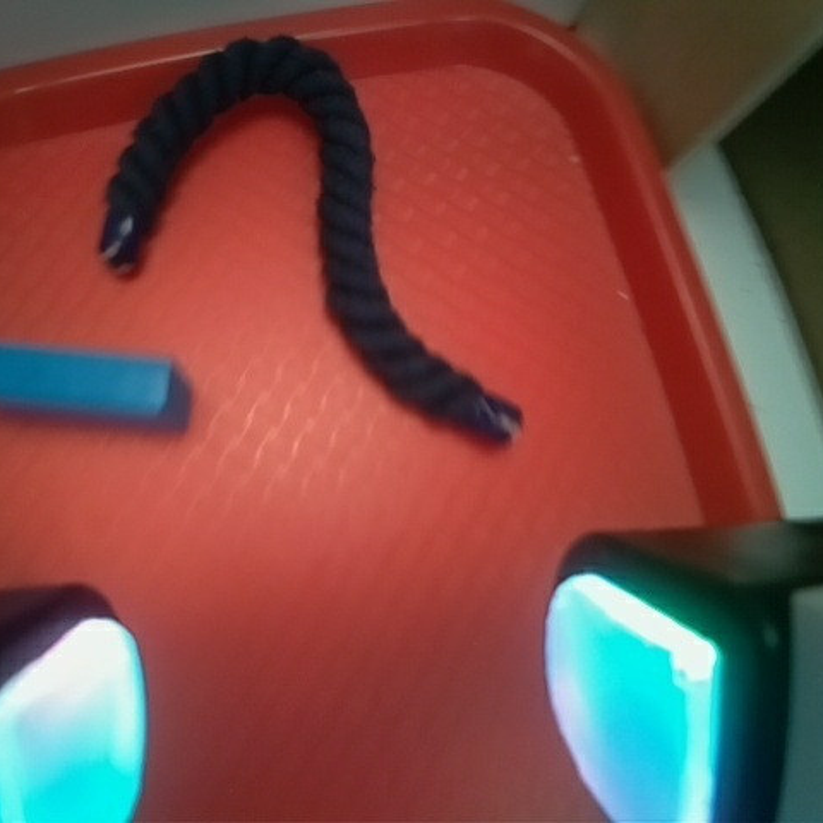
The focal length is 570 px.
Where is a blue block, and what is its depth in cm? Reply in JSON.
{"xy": [19, 378], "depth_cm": 13.9}
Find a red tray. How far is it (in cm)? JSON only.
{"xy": [328, 566], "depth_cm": 16.5}
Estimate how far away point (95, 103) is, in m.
0.17
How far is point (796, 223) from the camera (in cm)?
18.3
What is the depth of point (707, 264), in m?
0.20
